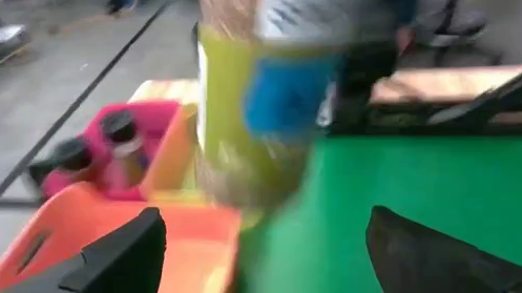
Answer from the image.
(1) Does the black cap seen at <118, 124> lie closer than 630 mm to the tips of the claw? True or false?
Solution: true
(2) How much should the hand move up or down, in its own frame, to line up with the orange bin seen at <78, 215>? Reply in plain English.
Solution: The gripper's vertical error to the orange bin seen at <78, 215>, expressed in its own frame, is 122 mm down.
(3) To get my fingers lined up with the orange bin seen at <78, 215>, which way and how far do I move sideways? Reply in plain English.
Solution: Measured sideways from the fingers, the position of the orange bin seen at <78, 215> is 181 mm left.
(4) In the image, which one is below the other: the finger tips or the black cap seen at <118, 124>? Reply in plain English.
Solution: The finger tips appear below the black cap seen at <118, 124> in the image.
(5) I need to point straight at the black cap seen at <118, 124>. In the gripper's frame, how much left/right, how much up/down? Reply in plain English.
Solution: Aligning the claw with the black cap seen at <118, 124> in gripper coordinates takes 148 mm left and 35 mm down.
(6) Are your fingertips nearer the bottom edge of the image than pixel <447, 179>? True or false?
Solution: True.
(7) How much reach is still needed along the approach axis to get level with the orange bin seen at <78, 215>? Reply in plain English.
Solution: Moving straight along its axis, the tool tip reaches the level of the orange bin seen at <78, 215> after 231 mm.
